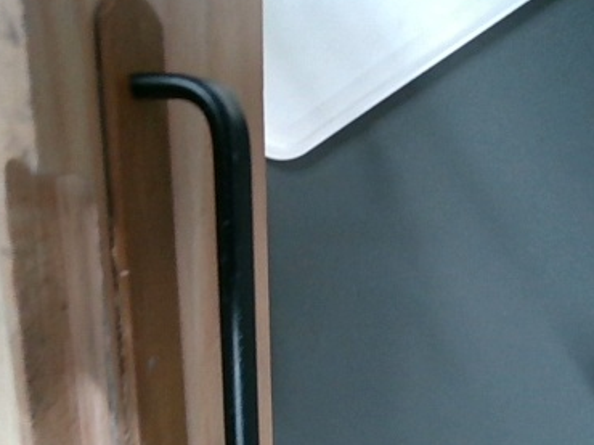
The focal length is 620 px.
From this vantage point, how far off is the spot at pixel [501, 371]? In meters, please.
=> Looks like 0.415 meters.
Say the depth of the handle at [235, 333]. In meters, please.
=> The handle at [235, 333] sits about 0.180 meters away.
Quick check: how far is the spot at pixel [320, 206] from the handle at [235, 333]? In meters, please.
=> Around 0.271 meters, point to point.
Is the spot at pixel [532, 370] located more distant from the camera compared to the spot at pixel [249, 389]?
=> yes
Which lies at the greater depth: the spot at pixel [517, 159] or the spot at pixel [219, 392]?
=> The spot at pixel [517, 159].
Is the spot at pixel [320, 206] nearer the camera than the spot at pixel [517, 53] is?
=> no
